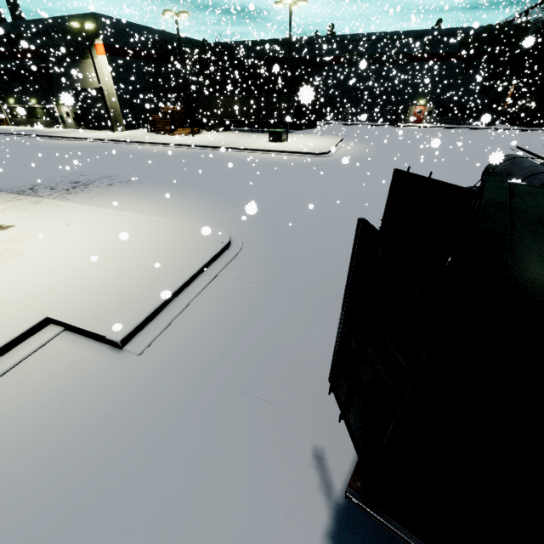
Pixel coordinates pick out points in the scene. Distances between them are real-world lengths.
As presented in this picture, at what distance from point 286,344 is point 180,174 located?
1498 cm

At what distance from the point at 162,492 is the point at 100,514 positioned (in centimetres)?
71

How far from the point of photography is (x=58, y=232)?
9.32 metres

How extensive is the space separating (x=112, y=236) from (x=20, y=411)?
5.95m

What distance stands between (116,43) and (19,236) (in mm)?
34420

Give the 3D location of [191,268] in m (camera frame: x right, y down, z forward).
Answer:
(-2.17, -0.10, 7.35)

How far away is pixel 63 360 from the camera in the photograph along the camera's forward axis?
204 inches

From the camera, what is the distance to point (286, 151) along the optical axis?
22.4m

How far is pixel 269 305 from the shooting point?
651 centimetres

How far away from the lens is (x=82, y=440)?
157 inches

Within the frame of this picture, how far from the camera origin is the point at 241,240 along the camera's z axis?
9.20m

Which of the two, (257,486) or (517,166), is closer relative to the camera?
(257,486)

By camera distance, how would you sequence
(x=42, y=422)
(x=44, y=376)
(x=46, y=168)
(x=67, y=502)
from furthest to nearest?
1. (x=46, y=168)
2. (x=44, y=376)
3. (x=42, y=422)
4. (x=67, y=502)

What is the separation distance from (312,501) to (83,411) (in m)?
3.69

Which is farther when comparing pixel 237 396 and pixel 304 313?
pixel 304 313

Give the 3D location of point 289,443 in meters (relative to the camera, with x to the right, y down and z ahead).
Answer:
(0.25, 2.49, 3.95)

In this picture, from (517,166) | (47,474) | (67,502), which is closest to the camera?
(67,502)

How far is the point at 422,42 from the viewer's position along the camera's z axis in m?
36.3

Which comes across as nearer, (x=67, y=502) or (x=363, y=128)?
(x=67, y=502)

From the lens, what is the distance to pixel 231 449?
12.7 ft

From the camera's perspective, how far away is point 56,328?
19.0ft

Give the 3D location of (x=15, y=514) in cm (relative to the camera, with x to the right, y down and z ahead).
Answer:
(-309, 293, 328)

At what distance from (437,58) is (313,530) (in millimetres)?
51259
